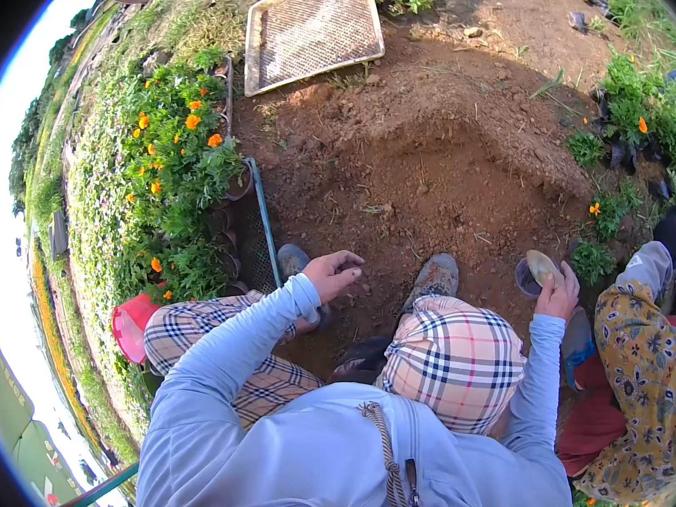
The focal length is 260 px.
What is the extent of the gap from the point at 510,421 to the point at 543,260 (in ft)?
0.977

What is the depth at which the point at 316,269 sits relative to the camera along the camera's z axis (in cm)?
37.9

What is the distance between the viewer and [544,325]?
1.060 ft

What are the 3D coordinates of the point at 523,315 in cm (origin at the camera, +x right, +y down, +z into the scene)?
(46.4, 15.6, 52.2)

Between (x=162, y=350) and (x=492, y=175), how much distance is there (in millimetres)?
692

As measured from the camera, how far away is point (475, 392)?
169 millimetres

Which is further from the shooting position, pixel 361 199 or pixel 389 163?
pixel 361 199

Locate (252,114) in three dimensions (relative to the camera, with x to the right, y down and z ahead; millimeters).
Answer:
(-271, -431, 698)

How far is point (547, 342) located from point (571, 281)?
0.121 metres

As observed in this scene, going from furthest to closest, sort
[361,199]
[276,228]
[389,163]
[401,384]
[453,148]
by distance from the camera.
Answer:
[276,228] → [361,199] → [389,163] → [453,148] → [401,384]

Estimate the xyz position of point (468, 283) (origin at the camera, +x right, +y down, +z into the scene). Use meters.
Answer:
(0.309, 0.070, 0.561)

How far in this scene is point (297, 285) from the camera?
360 millimetres

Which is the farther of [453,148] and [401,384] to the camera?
[453,148]

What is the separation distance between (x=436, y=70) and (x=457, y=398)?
62.5 centimetres

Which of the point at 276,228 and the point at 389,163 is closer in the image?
the point at 389,163

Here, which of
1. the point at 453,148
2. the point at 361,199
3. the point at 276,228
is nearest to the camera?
the point at 453,148

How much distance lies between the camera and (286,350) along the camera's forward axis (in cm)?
75.3

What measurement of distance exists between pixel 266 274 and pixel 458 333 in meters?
0.597

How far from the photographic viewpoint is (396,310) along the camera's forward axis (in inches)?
24.83

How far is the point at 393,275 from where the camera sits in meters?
0.624

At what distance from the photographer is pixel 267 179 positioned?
719 mm

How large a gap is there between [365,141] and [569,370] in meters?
0.798

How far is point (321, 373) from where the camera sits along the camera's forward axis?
2.471 feet
